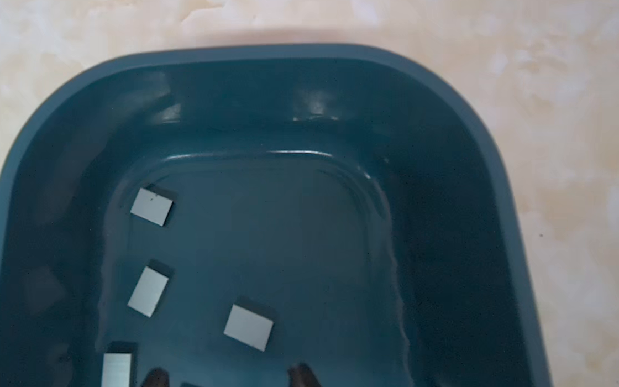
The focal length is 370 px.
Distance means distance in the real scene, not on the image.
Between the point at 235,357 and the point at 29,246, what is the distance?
9.6 cm

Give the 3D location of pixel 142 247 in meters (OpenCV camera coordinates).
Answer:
(-0.079, 0.024, 0.164)

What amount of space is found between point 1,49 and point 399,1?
0.23 m

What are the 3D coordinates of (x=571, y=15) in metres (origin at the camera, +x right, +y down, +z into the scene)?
(0.136, -0.091, 0.232)

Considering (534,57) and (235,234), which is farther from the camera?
(534,57)

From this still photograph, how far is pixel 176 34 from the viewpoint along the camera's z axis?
192 millimetres

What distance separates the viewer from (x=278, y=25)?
0.666 ft

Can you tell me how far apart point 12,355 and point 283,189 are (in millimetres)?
123

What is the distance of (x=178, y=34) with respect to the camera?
19.2 centimetres

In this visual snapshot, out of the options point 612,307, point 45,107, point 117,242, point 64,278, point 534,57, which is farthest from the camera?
point 534,57

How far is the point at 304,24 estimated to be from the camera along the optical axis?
206 millimetres

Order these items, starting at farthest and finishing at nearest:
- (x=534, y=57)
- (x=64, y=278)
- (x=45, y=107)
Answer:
(x=534, y=57)
(x=64, y=278)
(x=45, y=107)

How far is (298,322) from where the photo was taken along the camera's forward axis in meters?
0.17

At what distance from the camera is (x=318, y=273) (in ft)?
0.58

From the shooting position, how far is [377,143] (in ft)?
0.57

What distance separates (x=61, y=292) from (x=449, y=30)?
0.742 feet

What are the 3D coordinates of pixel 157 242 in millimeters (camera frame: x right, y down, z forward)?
(-72, 22, 166)

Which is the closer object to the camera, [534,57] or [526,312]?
[526,312]

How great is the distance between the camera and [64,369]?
0.13 metres

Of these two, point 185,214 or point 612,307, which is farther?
point 612,307

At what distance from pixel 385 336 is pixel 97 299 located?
0.425 feet

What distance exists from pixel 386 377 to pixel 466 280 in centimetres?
5.9

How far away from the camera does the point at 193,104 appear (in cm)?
14.7
